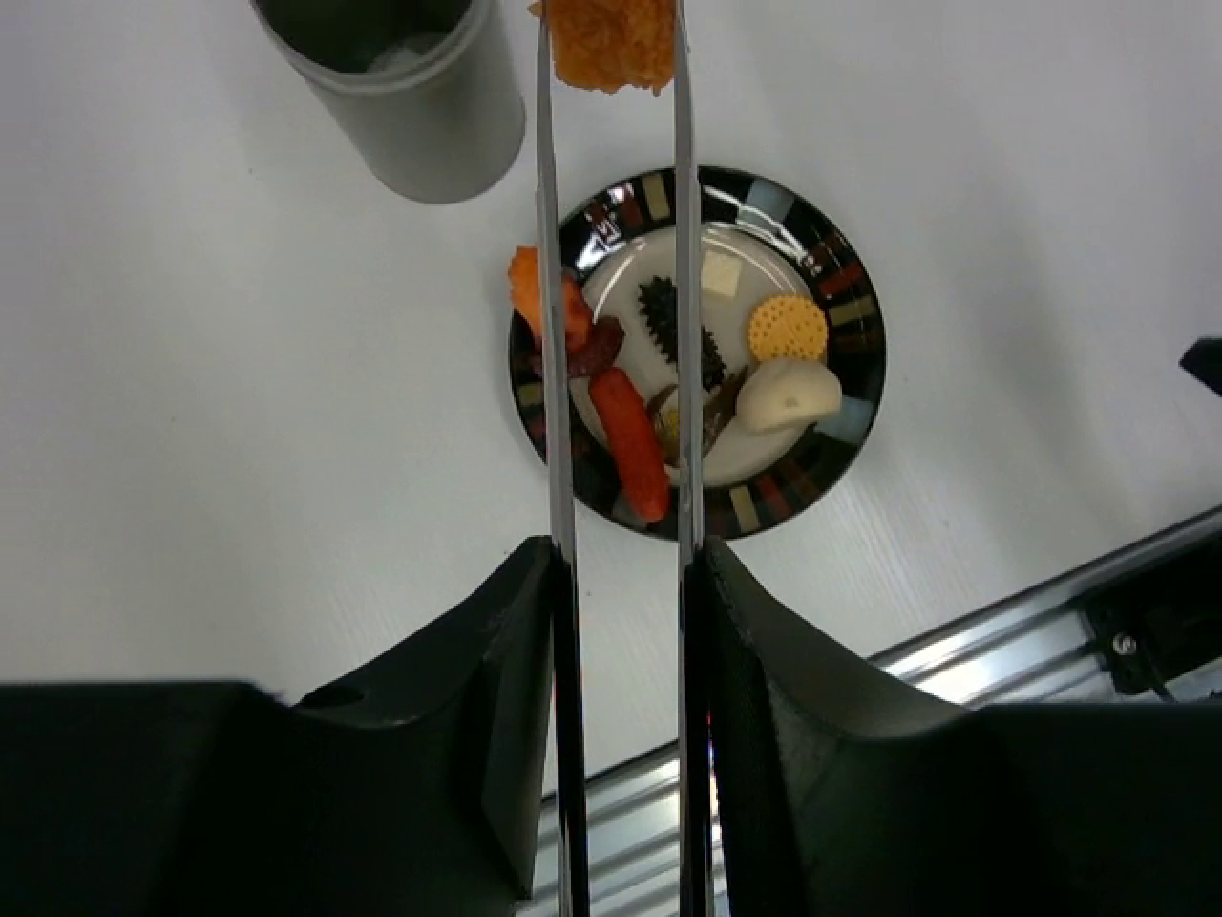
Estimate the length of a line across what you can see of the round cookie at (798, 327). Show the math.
Physical size ≈ 4.8 cm
Opposite edges: (747, 329), (827, 326)
Size in the image = √((827 − 747)² + (329 − 326)²) = 80 px
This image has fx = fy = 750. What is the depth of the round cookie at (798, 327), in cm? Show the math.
Depth = focal length × physical size ÷ size in the image = 750 × 4.8 ÷ 80 = 45.0 cm
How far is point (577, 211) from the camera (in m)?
0.438
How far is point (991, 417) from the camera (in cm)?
47.3
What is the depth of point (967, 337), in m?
0.472
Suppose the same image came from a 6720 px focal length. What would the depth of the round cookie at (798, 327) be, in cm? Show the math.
Depth = focal length × physical size ÷ size in the image = 6720 × 4.8 ÷ 80 = 403.2 cm
